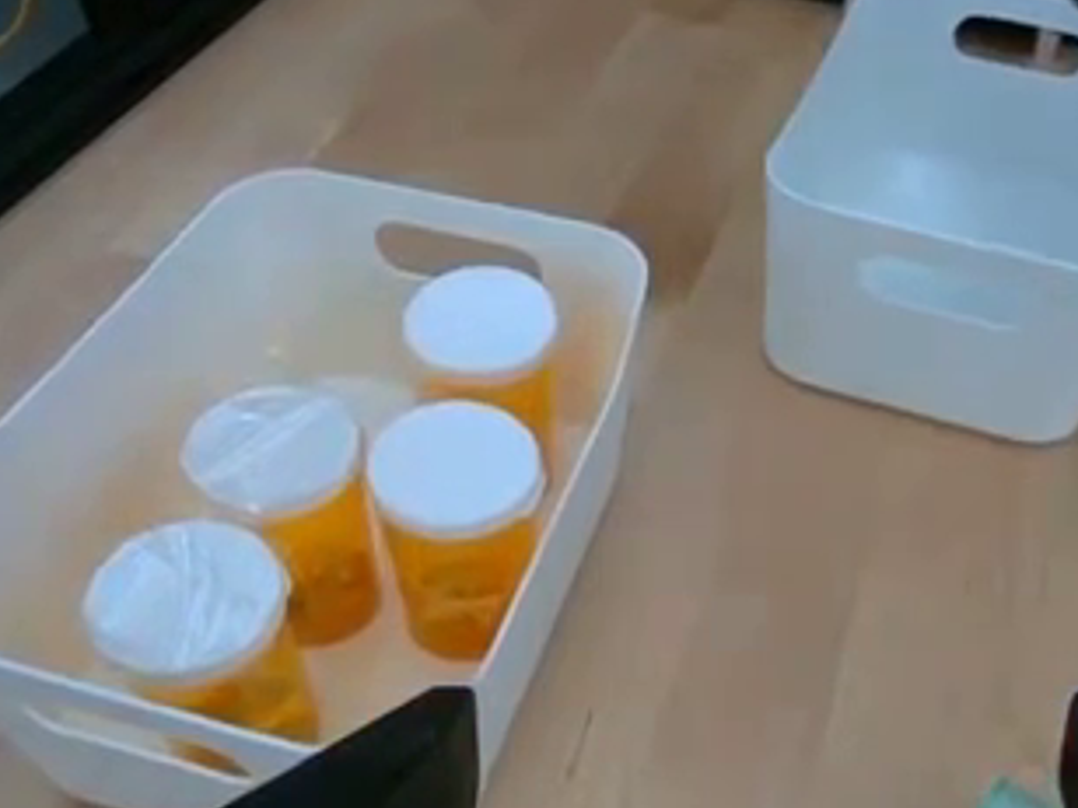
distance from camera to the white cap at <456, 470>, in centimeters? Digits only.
29.4
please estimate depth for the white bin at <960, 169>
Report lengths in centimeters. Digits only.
52.1
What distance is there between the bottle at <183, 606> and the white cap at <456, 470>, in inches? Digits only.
2.9
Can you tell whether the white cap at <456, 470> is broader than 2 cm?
Yes
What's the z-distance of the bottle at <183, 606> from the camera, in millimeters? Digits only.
260
